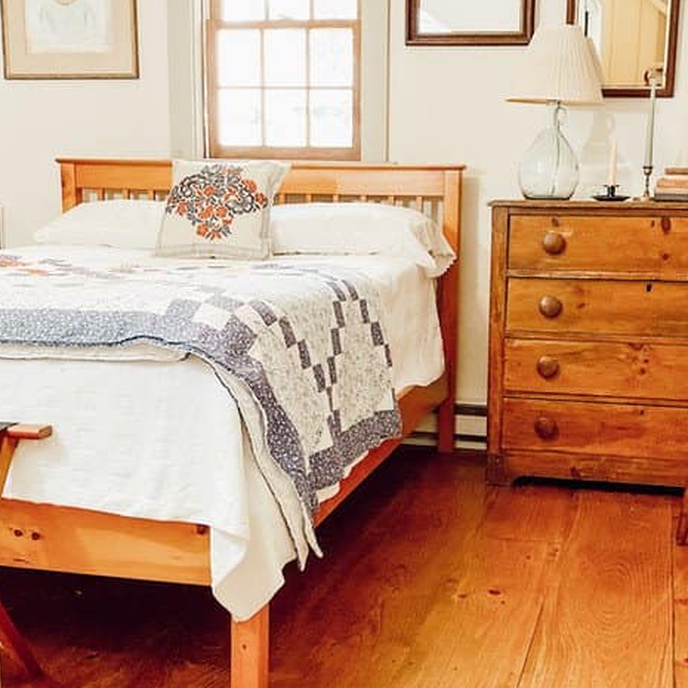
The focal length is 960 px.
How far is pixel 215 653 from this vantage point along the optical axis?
2.12m

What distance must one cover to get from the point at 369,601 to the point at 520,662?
0.44 metres

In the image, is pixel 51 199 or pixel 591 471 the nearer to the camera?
pixel 591 471

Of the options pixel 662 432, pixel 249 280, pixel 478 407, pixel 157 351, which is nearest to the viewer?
pixel 157 351

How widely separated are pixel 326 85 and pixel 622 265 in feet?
4.50

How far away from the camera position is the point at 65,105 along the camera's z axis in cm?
387

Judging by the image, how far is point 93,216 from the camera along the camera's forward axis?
3.40m

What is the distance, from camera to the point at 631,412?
120 inches

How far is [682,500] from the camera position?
2.90 metres

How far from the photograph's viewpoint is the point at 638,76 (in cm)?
330

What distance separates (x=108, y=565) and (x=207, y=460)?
33 cm

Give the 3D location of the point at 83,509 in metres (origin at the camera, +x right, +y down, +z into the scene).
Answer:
(-0.50, 0.32, 1.93)

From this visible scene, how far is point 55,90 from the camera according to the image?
387 centimetres

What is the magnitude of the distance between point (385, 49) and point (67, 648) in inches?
91.4

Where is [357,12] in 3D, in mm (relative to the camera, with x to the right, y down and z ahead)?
(49, -1253, 3577)

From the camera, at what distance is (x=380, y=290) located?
8.82ft

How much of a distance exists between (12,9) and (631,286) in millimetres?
2633

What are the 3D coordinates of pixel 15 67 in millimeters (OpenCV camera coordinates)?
(-1312, -1108, 3876)

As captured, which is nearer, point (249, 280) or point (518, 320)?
point (249, 280)

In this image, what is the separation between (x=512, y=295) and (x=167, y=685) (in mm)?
1665

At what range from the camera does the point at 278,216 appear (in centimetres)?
323

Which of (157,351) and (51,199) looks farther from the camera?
(51,199)

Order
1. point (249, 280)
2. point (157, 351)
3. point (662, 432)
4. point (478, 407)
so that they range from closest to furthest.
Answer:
point (157, 351)
point (249, 280)
point (662, 432)
point (478, 407)
